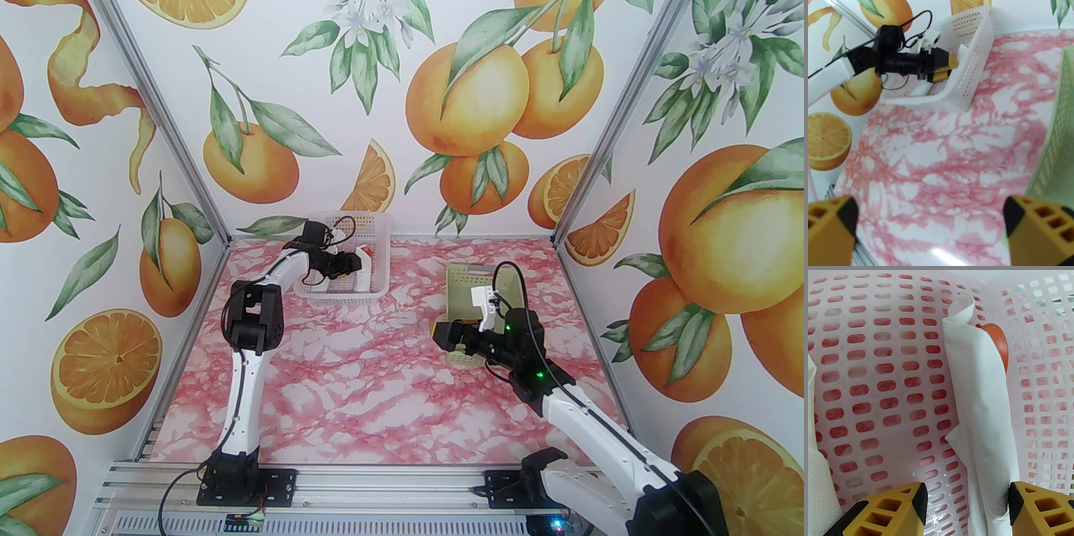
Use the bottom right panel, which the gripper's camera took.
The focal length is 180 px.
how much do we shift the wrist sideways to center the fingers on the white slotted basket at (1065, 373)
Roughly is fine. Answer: right by 8 cm
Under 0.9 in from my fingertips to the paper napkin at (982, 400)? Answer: no
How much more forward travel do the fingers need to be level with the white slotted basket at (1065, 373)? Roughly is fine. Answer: 5 cm
